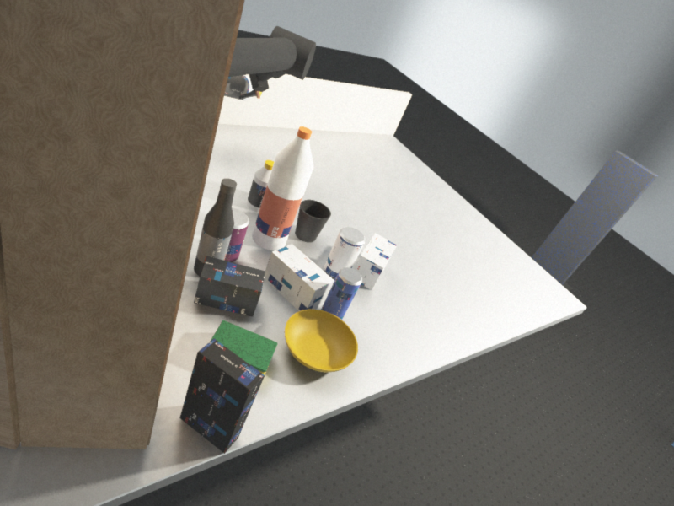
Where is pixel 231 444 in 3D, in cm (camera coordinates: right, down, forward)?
(-16.6, 30.0, 72.9)

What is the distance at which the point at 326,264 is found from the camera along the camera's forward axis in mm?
1158

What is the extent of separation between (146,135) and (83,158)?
57 mm

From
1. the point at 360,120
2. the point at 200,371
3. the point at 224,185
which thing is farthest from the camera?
the point at 360,120

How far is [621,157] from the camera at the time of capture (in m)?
2.300

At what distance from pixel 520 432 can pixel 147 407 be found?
6.132ft

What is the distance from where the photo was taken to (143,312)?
511 mm

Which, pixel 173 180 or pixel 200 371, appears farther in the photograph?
pixel 200 371

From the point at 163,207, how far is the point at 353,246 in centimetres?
69.3

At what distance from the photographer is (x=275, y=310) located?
1002mm

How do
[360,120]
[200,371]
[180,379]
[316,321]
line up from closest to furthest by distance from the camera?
[200,371] < [180,379] < [316,321] < [360,120]

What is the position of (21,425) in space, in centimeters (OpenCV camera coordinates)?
(-41.4, 22.6, 60.8)

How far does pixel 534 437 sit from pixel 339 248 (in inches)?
60.17

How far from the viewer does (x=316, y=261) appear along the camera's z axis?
118.7 centimetres

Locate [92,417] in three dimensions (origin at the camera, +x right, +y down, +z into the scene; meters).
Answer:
(-0.328, 0.219, 0.620)

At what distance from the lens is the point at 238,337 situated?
862 mm

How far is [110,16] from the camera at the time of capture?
1.063 ft

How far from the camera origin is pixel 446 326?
116.7 centimetres

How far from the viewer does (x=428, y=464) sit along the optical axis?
1.758 meters

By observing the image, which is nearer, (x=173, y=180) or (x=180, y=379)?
(x=173, y=180)

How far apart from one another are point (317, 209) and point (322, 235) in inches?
3.10

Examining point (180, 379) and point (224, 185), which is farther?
point (224, 185)

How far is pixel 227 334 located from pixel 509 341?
2.518 feet
